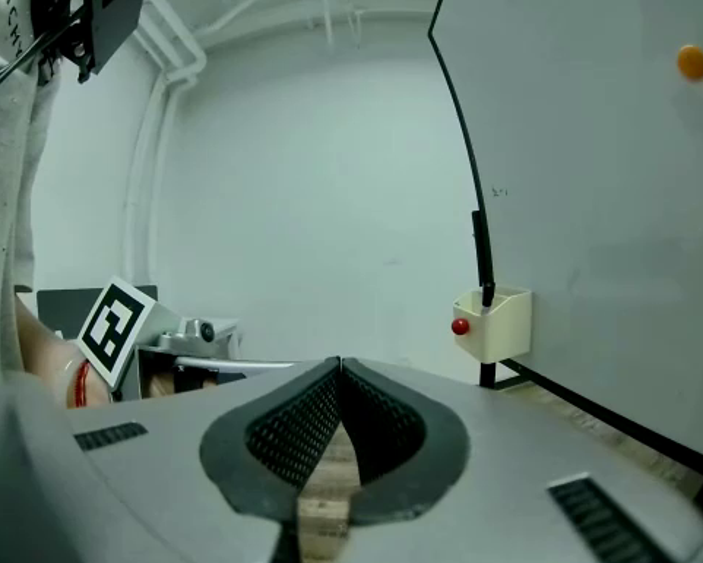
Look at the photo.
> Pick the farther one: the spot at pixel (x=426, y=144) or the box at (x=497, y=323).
The spot at pixel (x=426, y=144) is further away.
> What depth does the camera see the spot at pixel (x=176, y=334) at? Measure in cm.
It's about 14.5 cm away.
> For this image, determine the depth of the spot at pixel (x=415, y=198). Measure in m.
Around 1.489 m.
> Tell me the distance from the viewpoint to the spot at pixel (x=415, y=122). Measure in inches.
Somewhere near 56.3 in.
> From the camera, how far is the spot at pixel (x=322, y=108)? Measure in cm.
Its depth is about 144.2 cm.
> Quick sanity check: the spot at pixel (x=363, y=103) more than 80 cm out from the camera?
Yes
